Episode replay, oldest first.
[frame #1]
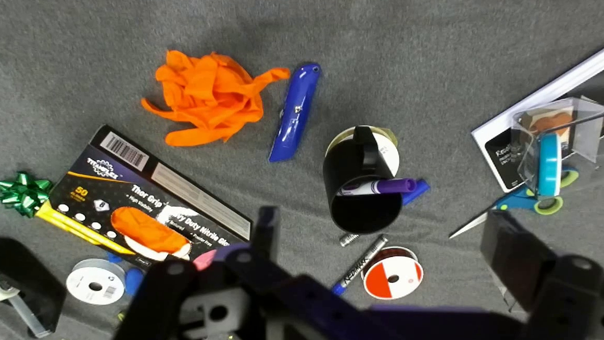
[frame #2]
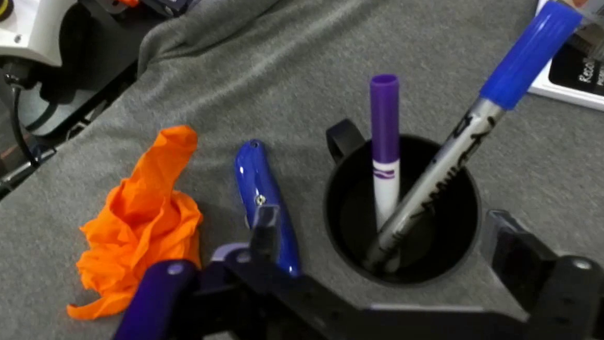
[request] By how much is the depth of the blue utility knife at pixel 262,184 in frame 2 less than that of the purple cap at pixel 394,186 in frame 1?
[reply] 61 mm.
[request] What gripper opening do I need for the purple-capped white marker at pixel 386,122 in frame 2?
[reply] Approx. 14 mm.
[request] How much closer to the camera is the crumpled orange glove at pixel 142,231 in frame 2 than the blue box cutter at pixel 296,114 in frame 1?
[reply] 194 mm.
